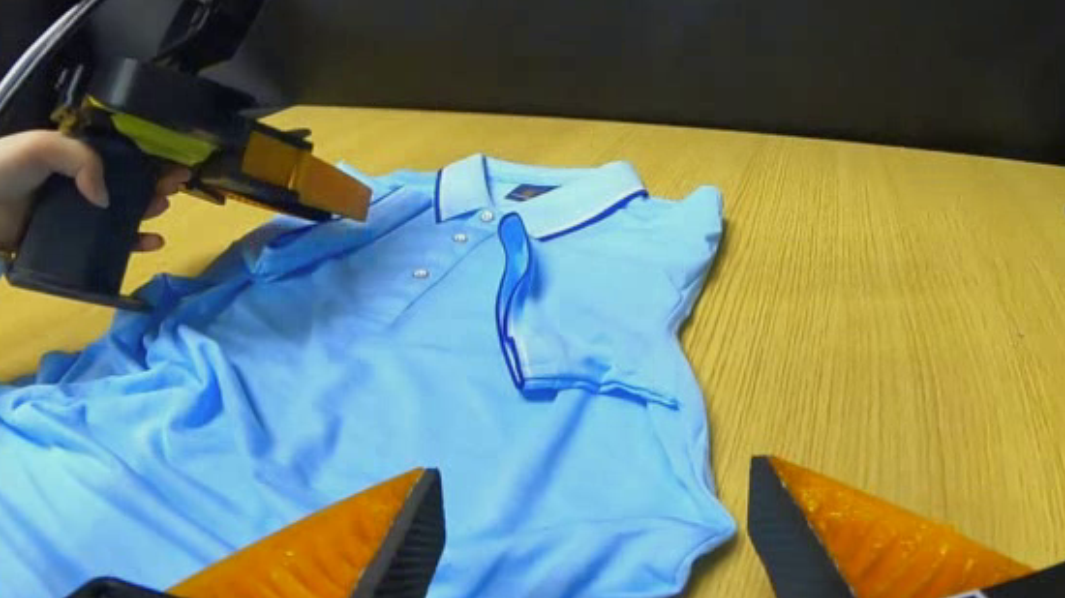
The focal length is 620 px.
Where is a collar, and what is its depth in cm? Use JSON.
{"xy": [595, 188], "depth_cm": 47.5}
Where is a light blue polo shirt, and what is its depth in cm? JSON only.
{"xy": [440, 333], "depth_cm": 31.9}
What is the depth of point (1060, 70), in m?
0.502
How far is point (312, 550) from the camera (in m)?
0.095
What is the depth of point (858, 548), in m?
0.093
